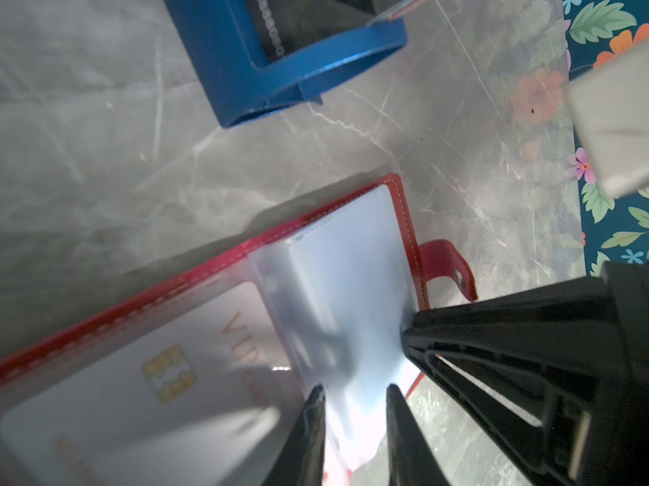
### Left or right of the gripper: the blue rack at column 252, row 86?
It's left for the blue rack at column 252, row 86.

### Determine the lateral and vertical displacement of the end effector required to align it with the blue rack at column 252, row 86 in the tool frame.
Shift 2.9 centimeters to the left and 9.0 centimeters up.

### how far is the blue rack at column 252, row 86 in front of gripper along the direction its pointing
2.1 centimeters or so.

